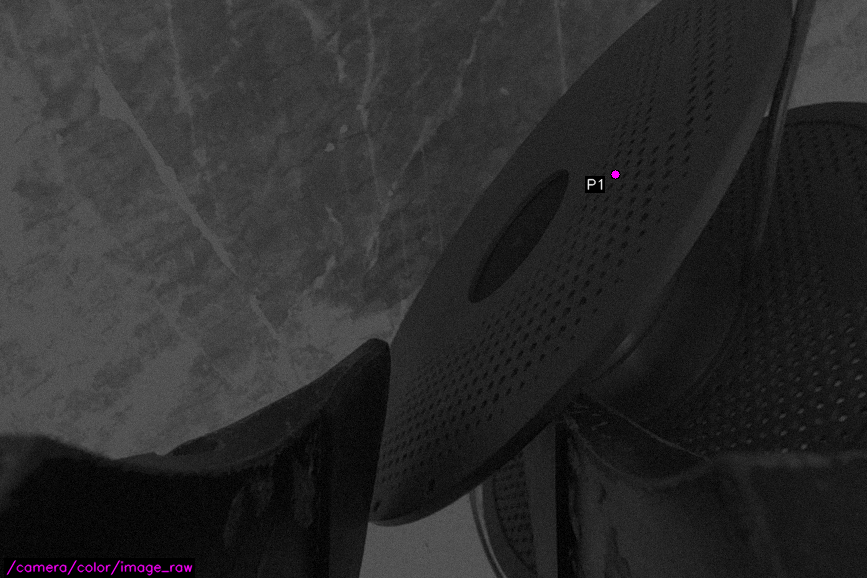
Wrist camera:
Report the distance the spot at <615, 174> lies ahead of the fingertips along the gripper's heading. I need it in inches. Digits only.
0.9
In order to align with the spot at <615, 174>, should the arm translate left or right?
right
